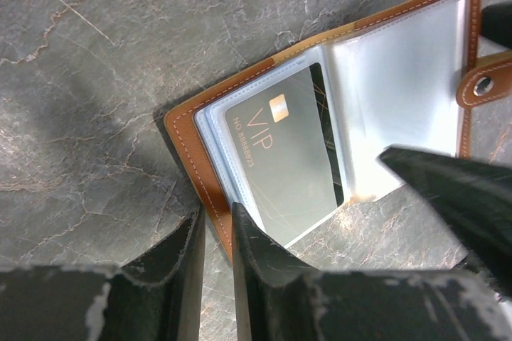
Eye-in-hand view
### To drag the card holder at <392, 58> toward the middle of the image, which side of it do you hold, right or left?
Left

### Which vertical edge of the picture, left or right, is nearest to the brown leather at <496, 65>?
Right

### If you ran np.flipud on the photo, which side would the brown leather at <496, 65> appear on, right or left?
Right

